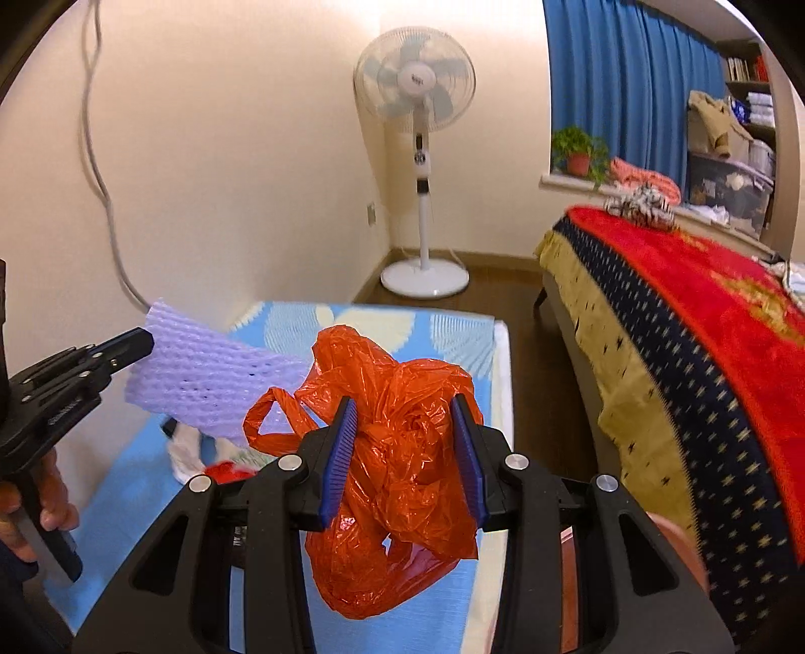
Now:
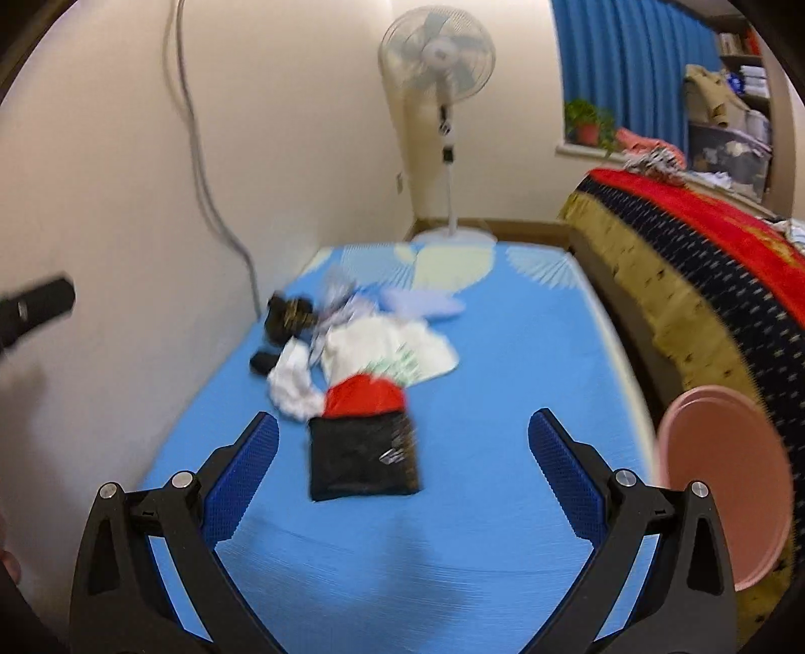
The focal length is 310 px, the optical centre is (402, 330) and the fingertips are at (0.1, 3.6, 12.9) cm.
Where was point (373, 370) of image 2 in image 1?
[238, 460]
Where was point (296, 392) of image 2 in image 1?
[184, 467]
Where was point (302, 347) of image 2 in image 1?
[194, 425]
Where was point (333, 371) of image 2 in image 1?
[221, 448]
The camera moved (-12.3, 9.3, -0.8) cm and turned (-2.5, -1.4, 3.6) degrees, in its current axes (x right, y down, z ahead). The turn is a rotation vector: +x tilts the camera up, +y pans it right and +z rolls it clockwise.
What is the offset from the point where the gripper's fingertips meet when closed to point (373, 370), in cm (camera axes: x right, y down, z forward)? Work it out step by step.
Same point in image 1: (238, 460)
Lens distortion: too large to triangulate
Depth by eye ≈ 28.8 cm
Right of the camera = (x − centre x) × depth / focal length = (373 − 402) × 28.8 / 310 = -2.7 cm
Down from the camera = (y − centre y) × depth / focal length = (370 − 330) × 28.8 / 310 = 3.7 cm
Offset = (right, down, depth) − fingertips = (-2.7, 3.7, 28.8) − (0.1, 3.6, 12.9) = (-2.8, 0.1, 15.9) cm
Between the fingers? no
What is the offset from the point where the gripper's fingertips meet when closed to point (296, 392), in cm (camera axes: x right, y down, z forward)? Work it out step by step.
Same point in image 1: (184, 467)
Lens distortion: too large to triangulate
Depth by eye ≈ 26.8 cm
Right of the camera ≈ -9.7 cm
Down from the camera ≈ 5.7 cm
Offset = (right, down, depth) − fingertips = (-9.7, 5.7, 26.8) − (0.1, 3.6, 12.9) = (-9.8, 2.1, 13.9) cm
Between the fingers? no
